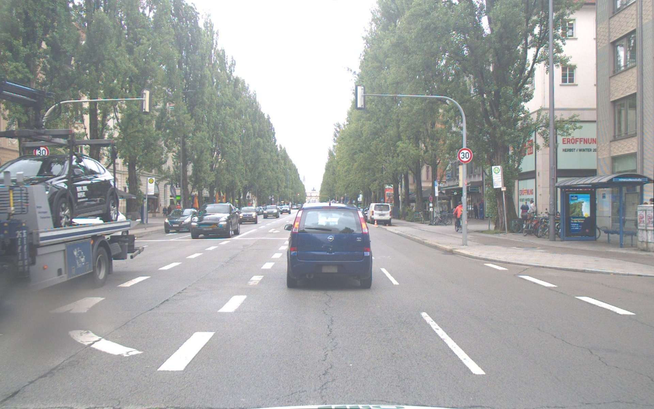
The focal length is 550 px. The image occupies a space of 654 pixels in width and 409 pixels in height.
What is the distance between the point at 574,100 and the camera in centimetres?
4269

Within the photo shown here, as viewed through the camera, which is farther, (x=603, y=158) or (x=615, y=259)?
(x=603, y=158)

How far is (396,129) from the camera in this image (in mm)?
55521

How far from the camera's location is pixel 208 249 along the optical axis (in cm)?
2005

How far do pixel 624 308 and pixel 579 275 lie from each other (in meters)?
4.44

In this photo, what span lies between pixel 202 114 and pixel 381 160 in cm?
2504

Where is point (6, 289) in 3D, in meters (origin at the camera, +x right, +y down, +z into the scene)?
(-4.48, 1.16, 7.56)

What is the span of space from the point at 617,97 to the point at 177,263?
27.8 m

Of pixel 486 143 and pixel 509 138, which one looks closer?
pixel 509 138

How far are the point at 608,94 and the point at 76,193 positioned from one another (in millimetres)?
31683

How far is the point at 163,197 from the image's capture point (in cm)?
7992

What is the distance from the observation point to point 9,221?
839 cm

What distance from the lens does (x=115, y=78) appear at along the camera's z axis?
39.6m

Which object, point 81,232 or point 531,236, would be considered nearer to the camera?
point 81,232

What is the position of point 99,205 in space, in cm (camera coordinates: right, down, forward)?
(-493, 9, 1168)

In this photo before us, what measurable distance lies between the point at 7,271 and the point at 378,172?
66.4 m

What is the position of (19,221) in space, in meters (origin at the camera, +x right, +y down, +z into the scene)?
(-4.81, 0.30, 8.47)

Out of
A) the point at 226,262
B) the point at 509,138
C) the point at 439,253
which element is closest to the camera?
the point at 226,262

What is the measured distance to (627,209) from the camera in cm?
2193

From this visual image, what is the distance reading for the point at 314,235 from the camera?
32.8ft

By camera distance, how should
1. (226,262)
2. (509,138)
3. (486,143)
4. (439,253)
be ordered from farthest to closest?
(486,143) → (509,138) → (439,253) → (226,262)

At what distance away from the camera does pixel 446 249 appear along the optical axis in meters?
20.9

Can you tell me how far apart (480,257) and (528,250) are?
3.31 metres
